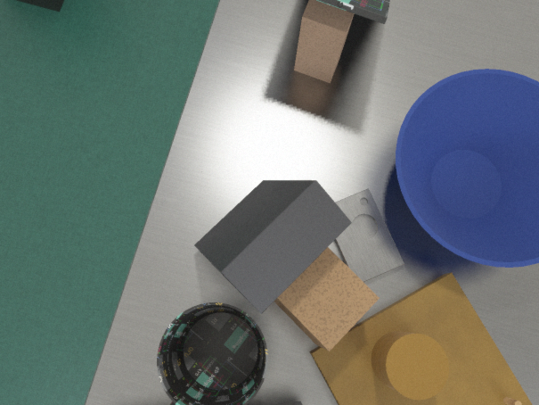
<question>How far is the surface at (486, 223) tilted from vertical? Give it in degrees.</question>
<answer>40</answer>
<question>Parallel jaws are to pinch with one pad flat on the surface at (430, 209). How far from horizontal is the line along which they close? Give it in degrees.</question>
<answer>39</answer>
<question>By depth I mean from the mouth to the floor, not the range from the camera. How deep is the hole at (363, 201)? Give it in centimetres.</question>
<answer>0.4</answer>
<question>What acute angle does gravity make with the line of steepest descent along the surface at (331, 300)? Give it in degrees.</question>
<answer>90</answer>
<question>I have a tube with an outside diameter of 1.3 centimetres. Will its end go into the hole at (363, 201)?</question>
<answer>nope</answer>
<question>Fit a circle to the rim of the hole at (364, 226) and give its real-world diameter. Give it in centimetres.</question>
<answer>2.7</answer>
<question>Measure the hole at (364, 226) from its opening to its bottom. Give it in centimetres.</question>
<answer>0.5</answer>
